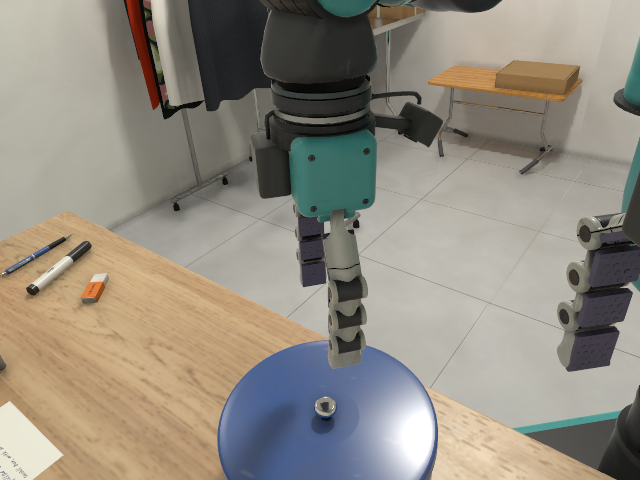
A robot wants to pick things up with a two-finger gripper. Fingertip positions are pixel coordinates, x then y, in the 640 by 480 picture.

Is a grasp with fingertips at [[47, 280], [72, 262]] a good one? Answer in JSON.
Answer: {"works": false, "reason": "too_narrow"}

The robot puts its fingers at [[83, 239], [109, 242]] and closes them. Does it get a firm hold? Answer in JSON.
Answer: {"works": false, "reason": "misses"}

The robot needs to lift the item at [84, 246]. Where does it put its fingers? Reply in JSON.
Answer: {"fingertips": [[59, 259], [83, 265]]}

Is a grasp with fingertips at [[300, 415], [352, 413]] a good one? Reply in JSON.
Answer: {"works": true}

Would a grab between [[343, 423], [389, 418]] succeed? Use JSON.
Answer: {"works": false, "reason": "misses"}

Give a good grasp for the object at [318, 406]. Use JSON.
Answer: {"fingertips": [[303, 416], [349, 412]]}

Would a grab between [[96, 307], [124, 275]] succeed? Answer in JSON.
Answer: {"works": false, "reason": "slips"}

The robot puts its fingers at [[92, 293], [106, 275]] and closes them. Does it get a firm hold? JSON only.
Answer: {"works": false, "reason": "finger_hits_object"}

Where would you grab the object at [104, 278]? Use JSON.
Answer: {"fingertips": [[80, 291], [110, 289]]}

